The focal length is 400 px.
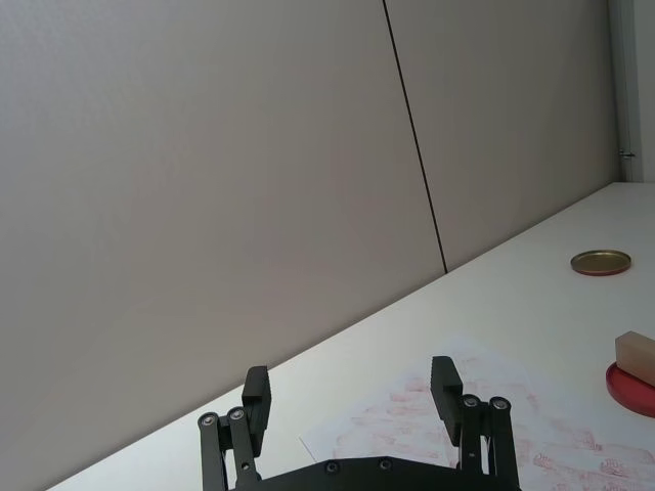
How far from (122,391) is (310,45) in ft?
1.50

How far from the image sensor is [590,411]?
323 mm

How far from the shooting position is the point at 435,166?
1.959ft

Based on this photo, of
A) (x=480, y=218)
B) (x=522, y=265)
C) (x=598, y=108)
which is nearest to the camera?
(x=522, y=265)

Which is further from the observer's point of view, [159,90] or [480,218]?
[480,218]

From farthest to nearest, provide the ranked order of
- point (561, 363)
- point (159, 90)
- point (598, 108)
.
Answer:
point (598, 108) > point (159, 90) > point (561, 363)

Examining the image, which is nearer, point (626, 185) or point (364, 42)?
point (364, 42)

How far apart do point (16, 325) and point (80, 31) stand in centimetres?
29.4

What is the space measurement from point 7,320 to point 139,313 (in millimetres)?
118

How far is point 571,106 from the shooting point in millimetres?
711

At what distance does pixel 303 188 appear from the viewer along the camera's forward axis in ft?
1.67

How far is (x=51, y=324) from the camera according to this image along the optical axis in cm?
40.9

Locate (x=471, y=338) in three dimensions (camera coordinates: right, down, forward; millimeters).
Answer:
(163, 113, 460)

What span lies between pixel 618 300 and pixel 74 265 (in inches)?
23.12

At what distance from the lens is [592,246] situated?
22.74 inches

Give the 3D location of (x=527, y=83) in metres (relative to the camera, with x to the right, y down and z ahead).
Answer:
(0.324, -0.255, 0.654)

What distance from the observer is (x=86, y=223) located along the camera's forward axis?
409mm

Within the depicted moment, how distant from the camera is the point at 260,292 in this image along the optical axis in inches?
19.93

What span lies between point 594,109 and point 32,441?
3.190 feet

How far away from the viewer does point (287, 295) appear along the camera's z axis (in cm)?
52.3

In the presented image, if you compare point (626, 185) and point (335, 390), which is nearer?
point (335, 390)

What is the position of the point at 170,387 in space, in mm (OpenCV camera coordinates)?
(-187, 174, 473)

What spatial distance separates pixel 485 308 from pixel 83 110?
0.50 metres
